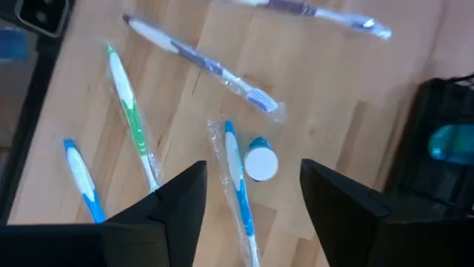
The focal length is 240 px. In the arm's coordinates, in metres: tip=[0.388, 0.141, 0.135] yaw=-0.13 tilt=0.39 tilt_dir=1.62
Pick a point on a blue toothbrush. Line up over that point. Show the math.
Blue toothbrush: at (235, 167)
Spot straight below the gripper: (257, 161)
Gap right in the image ≈ -0.020 m
Gap up in the image ≈ -0.015 m
Image right, in the arm's axes = (cos(yaw), sin(yaw)) = (cos(-0.13), sin(-0.13)) = (0.992, -0.130)
Image up, in the arm's axes = (-sin(yaw), cos(yaw)) = (0.130, 0.992)
Move = gap right × image right + gap up × image up = -0.020 × (0.992, -0.130) + (-0.015) × (0.130, 0.992) = (-0.022, -0.012) m
Target = tip + move = (0.388, 0.141) + (-0.022, -0.012) = (0.366, 0.129) m
Length of the move = √((-0.022)² + (-0.012)²) = 0.025 m
Lined up to begin with (within 0.02 m)? 0.025 ≥ 0.02, so no
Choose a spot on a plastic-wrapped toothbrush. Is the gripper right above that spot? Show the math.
Plastic-wrapped toothbrush: at (254, 95)
Spot straight below the gripper: (257, 161)
Gap right in the image ≈ -0.002 m
Gap up in the image ≈ 0.057 m
Image right, in the arm's axes = (cos(yaw), sin(yaw)) = (cos(-0.13), sin(-0.13)) = (0.992, -0.130)
Image up, in the arm's axes = (-sin(yaw), cos(yaw)) = (0.130, 0.992)
Move = gap right × image right + gap up × image up = -0.002 × (0.992, -0.130) + 0.057 × (0.130, 0.992) = (0.005, 0.057) m
Target = tip + move = (0.388, 0.141) + (0.005, 0.057) = (0.393, 0.198) m
Length of the move = √(0.005² + 0.057²) = 0.057 m
Lined up (within 0.02 m)? 0.057 ≥ 0.02, so no
